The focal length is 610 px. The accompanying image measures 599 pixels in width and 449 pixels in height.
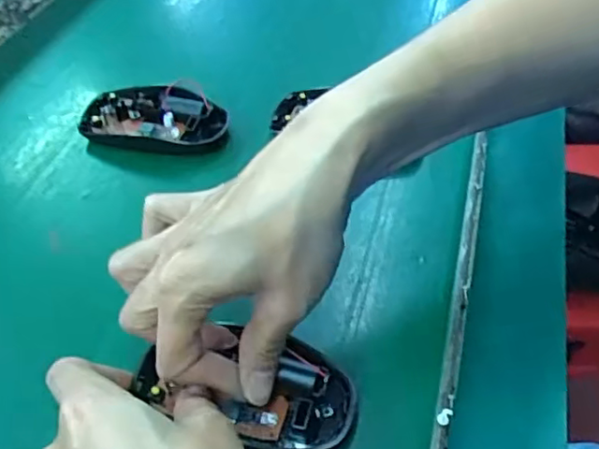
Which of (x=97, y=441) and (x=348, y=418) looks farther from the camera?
(x=348, y=418)

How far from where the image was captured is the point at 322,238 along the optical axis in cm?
23.8

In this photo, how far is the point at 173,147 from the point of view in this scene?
1.369 ft

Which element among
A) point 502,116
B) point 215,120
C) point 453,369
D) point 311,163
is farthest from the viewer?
point 215,120

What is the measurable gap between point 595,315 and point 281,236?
54.8 cm

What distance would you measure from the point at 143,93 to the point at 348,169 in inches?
10.40

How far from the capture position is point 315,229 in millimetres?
235

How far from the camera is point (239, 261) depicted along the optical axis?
9.32 inches

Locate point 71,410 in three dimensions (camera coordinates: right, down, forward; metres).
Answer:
(-0.083, 0.068, 0.223)

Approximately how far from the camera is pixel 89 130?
0.433 m

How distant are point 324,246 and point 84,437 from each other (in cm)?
11.0

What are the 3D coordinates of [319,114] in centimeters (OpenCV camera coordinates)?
(0.8, -4.3, 24.1)

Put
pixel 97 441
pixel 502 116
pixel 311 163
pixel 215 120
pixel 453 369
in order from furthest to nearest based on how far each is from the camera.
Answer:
pixel 215 120, pixel 453 369, pixel 502 116, pixel 311 163, pixel 97 441

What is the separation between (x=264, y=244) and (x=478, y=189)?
0.212 meters

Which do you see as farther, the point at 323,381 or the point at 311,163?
the point at 323,381

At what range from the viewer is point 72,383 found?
0.778ft

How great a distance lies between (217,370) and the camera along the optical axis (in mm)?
272

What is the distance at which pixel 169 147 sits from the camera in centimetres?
41.7

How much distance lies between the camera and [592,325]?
661 mm

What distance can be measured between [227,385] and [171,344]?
0.117ft

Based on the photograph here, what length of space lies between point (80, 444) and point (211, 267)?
78mm

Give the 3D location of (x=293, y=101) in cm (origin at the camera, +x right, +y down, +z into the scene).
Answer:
(-0.4, -9.0, 44.5)

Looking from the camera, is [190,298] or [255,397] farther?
[255,397]
